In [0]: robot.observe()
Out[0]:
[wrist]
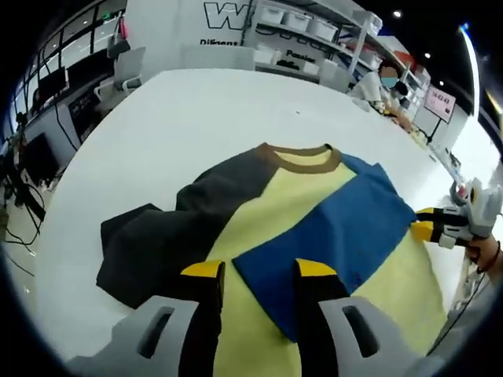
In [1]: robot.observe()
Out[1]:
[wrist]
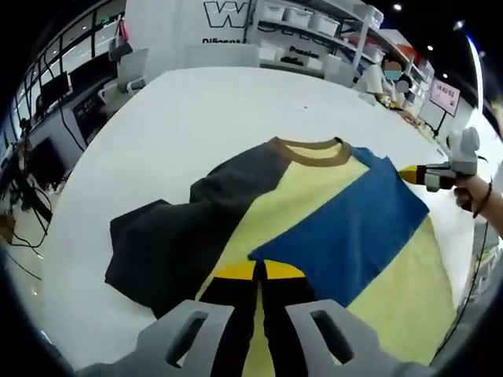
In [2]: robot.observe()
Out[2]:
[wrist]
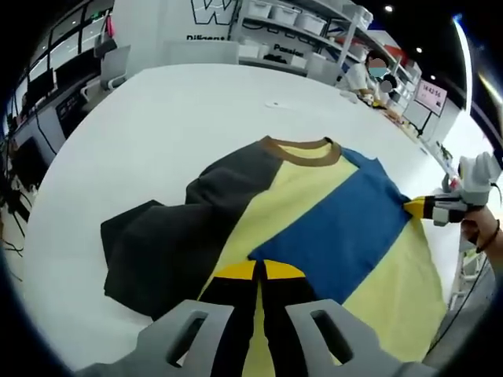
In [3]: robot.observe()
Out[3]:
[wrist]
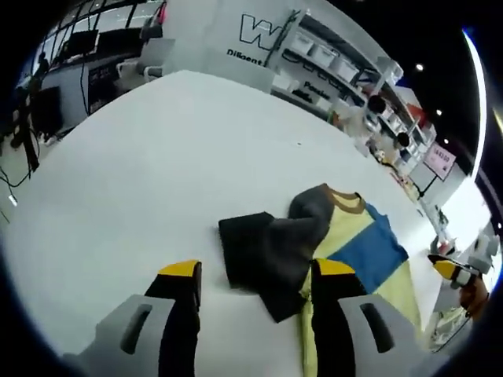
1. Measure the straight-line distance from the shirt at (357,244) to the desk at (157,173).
Approximately 30.9 cm.
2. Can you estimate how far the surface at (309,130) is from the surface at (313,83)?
Approximately 236.1 cm.
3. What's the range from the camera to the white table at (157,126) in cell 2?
Approximately 21.9 cm.
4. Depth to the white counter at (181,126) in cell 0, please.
Approximately 25.2 cm.
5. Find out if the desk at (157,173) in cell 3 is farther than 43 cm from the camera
No.
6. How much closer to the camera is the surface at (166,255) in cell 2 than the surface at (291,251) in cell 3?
4.5 cm.
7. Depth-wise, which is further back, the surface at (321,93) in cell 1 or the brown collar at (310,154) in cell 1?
The surface at (321,93) in cell 1.
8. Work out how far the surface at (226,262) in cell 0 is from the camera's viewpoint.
Approximately 12.3 cm.
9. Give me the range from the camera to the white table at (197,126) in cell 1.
Approximately 24.9 cm.
